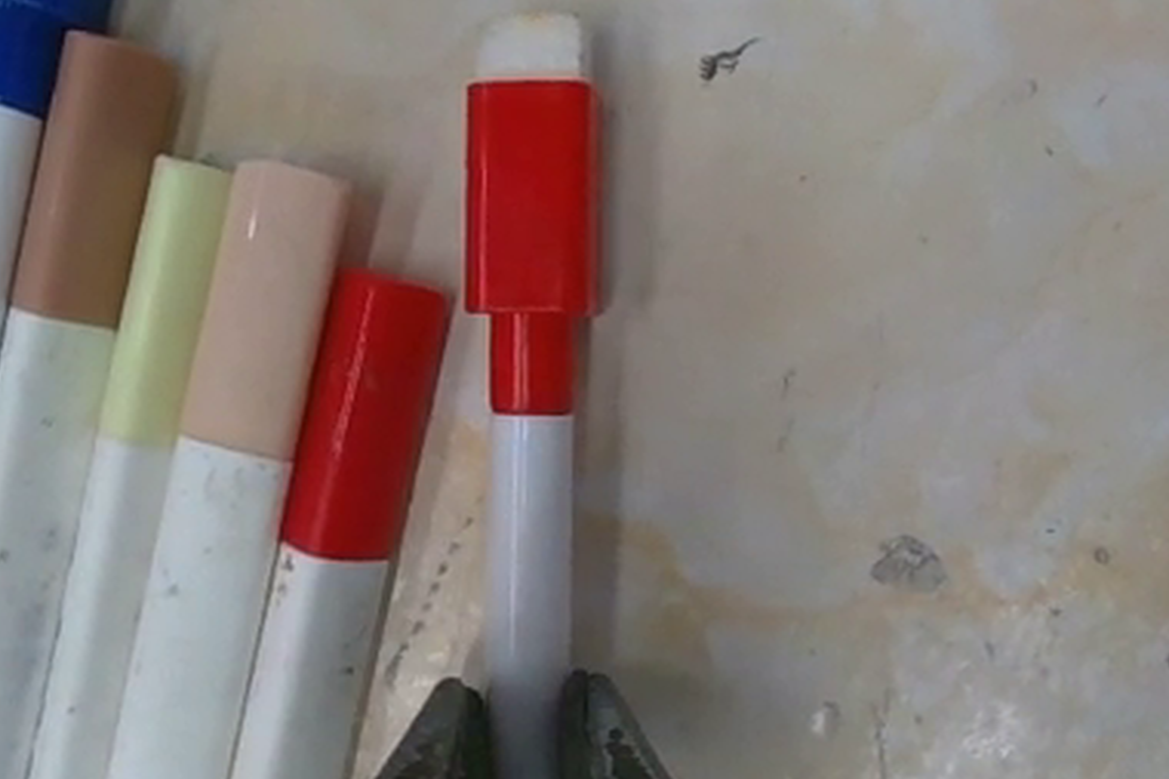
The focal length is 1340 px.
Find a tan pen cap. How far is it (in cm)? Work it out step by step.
Location: (109, 130)
Edges: (67, 319), (127, 45)
Size in pixels = √((127 - 67)² + (319 - 45)²) = 280 px
Real size ≈ 3.0 cm
Depth = focal length × real size / size in pixels = 1340 × 3.0 / 280 = 14.4 cm
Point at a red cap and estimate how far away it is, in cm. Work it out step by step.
Location: (370, 398)
Edges: (335, 558), (396, 281)
Size in pixels = √((396 - 335)² + (558 - 281)²) = 284 px
Real size ≈ 3.0 cm
Depth = focal length × real size / size in pixels = 1340 × 3.0 / 284 = 14.2 cm
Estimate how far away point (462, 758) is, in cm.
11.8
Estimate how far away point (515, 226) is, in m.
0.134
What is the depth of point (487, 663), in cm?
14.6
